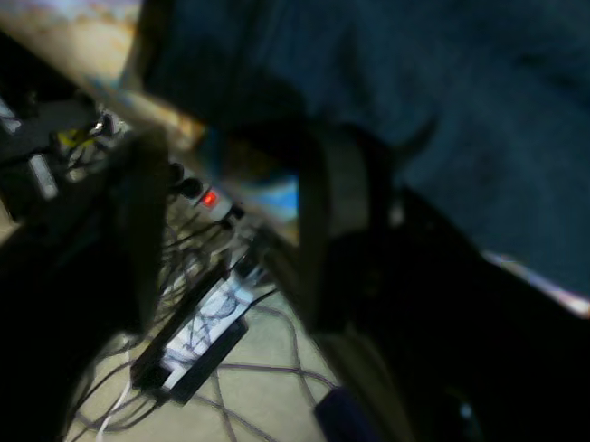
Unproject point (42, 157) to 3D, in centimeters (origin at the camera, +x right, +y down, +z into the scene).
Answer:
(-40.2, -10.0, 74.5)

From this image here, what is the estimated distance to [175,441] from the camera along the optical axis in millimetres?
1104

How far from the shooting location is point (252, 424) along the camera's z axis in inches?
45.51

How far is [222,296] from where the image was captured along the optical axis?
0.95 m

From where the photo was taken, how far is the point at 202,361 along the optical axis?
39.25 inches

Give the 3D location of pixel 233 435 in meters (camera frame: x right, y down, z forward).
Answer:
(-0.145, 0.486, 1.145)

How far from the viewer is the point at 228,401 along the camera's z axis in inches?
43.89

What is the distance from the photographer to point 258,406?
114.5 cm

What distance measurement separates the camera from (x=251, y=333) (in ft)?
3.50

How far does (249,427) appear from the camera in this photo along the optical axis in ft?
3.80

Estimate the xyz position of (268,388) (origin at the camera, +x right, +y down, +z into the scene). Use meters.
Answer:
(-0.064, 0.376, 1.139)

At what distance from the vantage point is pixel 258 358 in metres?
1.09
